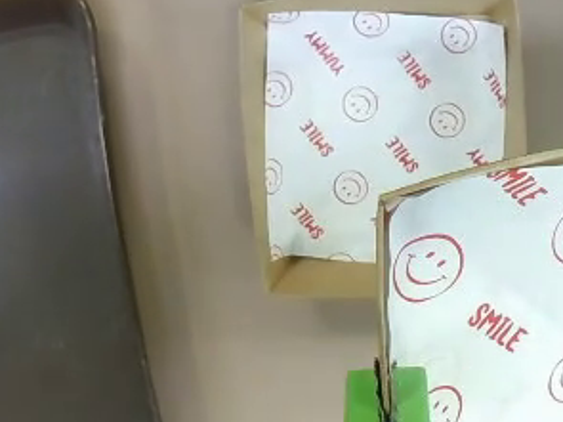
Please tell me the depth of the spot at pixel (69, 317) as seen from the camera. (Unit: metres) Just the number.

0.399

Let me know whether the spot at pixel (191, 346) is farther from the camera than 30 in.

no

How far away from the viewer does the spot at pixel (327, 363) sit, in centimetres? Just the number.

38.3

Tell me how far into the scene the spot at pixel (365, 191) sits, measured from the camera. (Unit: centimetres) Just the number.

35.4

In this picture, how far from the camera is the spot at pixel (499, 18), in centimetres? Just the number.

31.9

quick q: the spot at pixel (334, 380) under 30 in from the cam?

yes

